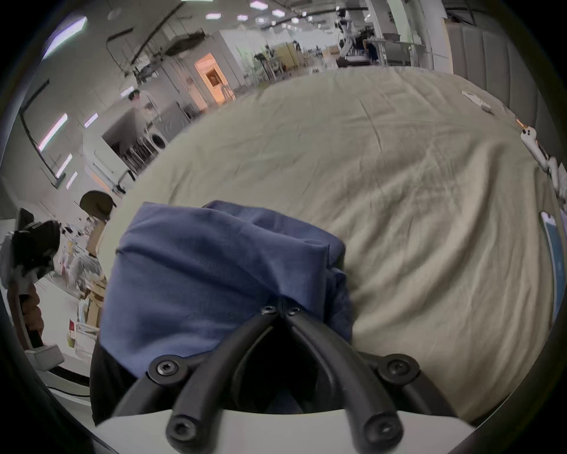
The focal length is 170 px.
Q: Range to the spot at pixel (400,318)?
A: The spot at pixel (400,318) sits about 73 mm away.
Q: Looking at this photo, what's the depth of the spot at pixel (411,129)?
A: 151 mm.
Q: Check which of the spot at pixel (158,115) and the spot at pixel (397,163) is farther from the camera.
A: Probably the spot at pixel (158,115).
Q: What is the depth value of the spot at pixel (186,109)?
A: Approximately 5201 mm.
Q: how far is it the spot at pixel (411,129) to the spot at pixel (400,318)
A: About 219 mm.
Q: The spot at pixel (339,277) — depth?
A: About 100 mm from the camera.
